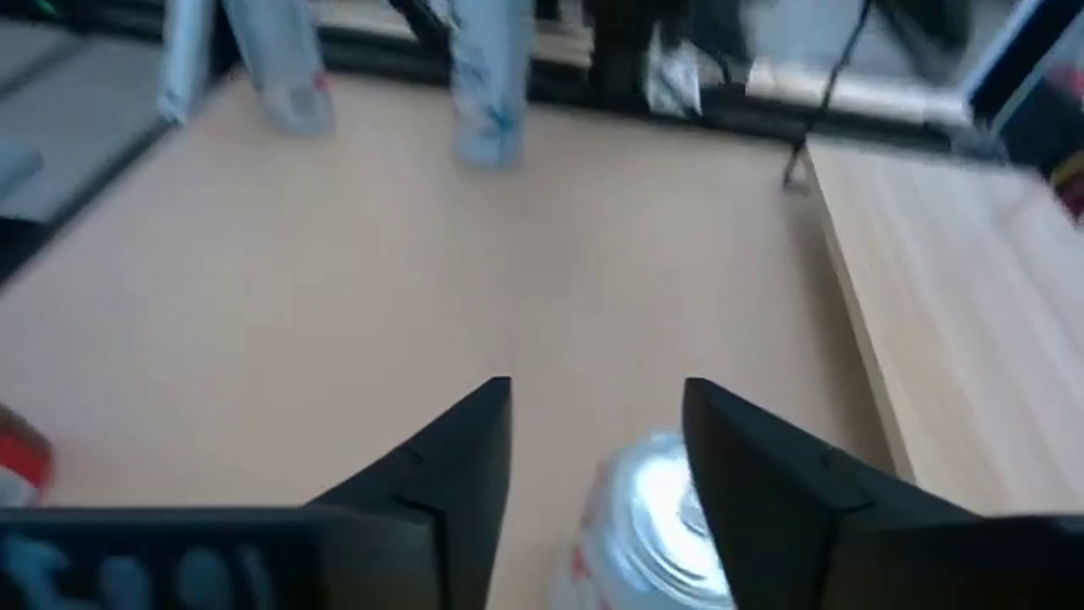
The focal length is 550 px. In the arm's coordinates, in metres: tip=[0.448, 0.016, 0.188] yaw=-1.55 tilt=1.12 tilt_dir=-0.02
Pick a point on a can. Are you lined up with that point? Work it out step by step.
Can: at (652, 519)
Going straight down, the gripper lands: below the picture
Gap right in the picture ≈ 0.025 m
Gap up in the picture ≈ 0.002 m
Picture right, in the arm's axes = (cos(yaw), sin(yaw)) = (cos(-1.55), sin(-1.55)) = (0.021, -1.000)
Picture up, in the arm's axes = (-sin(yaw), cos(yaw)) = (1.000, 0.021)
Move = gap right · picture right + gap up · picture up = 0.025 · (0.021, -1.000) + 0.002 · (1.000, 0.021) = (0.003, -0.025) m
Goal = tip + move = (0.448, 0.016) + (0.003, -0.025) = (0.451, -0.009) m
Distance to move = √(0.003² + (-0.025)²) = 0.025 m
Lined up (within 0.02 m)? 0.025 ≥ 0.02, so no
